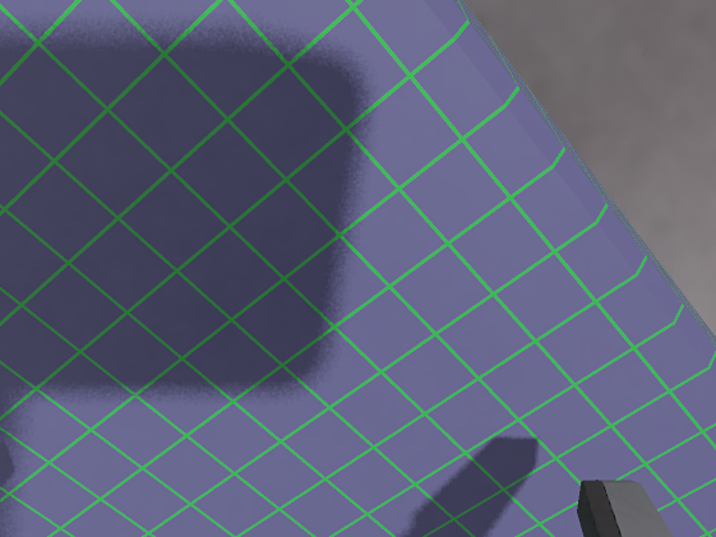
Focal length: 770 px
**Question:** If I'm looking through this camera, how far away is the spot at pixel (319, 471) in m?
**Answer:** 0.102

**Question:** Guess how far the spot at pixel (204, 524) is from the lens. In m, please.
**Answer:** 0.107

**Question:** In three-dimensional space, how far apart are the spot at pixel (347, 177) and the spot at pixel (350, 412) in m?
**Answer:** 0.031

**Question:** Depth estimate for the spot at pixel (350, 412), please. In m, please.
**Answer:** 0.097

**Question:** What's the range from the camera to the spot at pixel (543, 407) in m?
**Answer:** 0.096

